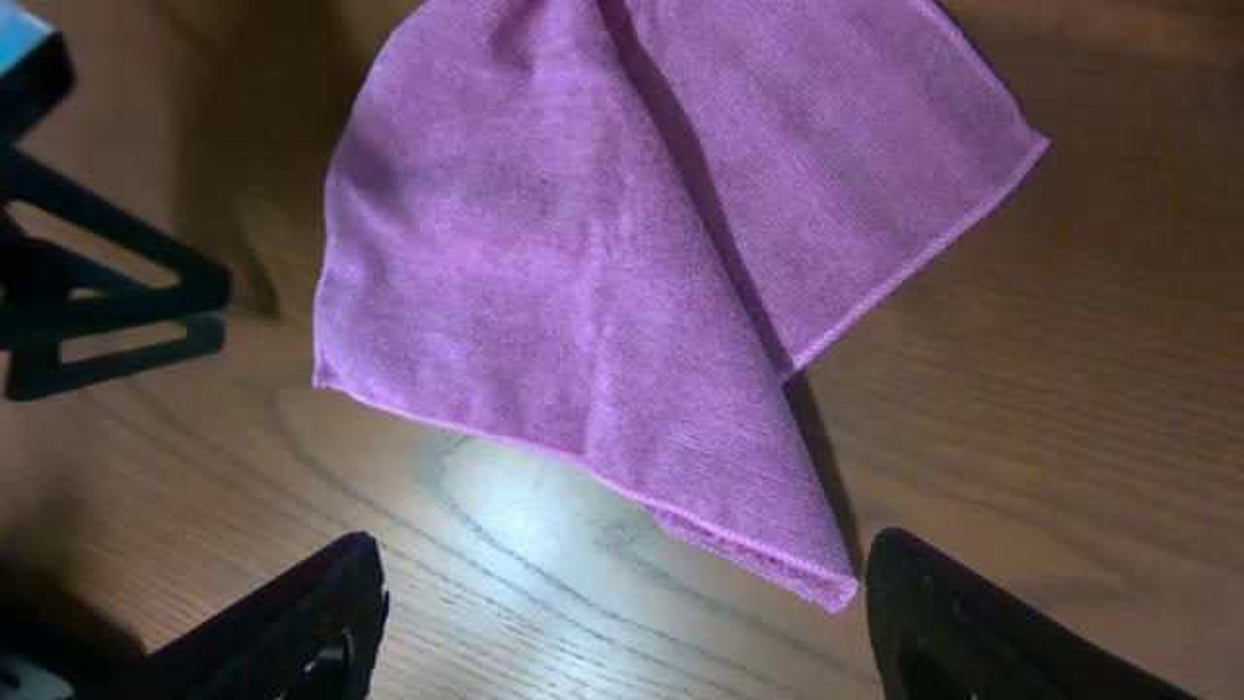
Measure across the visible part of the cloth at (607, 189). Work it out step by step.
Physical size ~ 22.4 cm
Edge pixels: (363, 85), (871, 302)
Apparent size = sqrt((871 - 363)**2 + (302 - 85)**2) = 552 px
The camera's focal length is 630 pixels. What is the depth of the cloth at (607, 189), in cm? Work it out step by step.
Depth = focal length * physical size / apparent size = 630 * 22.4 / 552 = 25.6 cm
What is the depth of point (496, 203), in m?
0.264
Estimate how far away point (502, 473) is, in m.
0.282
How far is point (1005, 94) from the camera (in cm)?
22.4
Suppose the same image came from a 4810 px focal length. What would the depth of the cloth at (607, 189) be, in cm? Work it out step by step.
Depth = focal length * physical size / apparent size = 4810 * 22.4 / 552 = 195.2 cm
